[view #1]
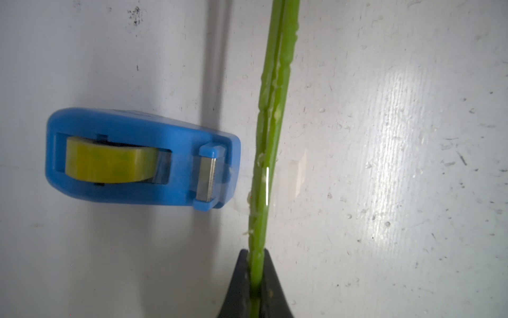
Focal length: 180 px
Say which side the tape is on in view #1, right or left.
left
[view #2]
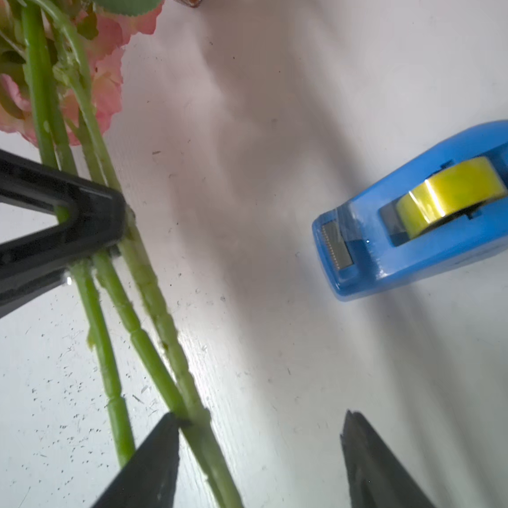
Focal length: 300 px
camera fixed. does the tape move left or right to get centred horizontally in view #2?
left
